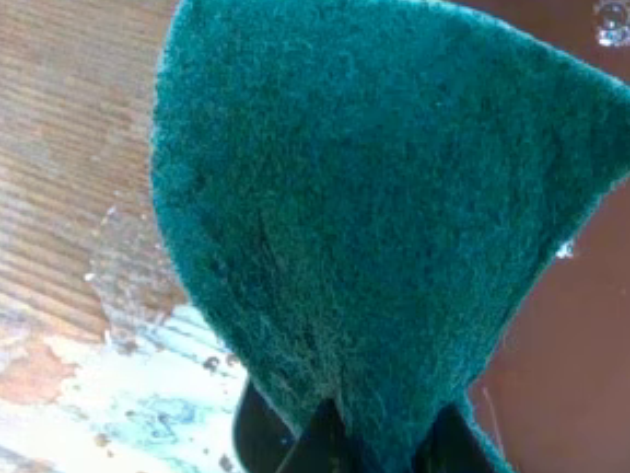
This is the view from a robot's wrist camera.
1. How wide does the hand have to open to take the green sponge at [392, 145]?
About 59 mm across.
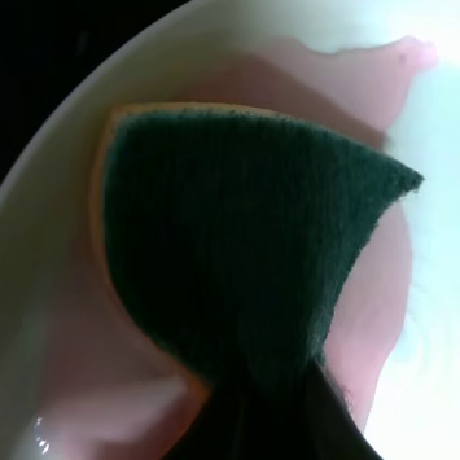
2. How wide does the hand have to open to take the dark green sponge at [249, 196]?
About 57 mm across.
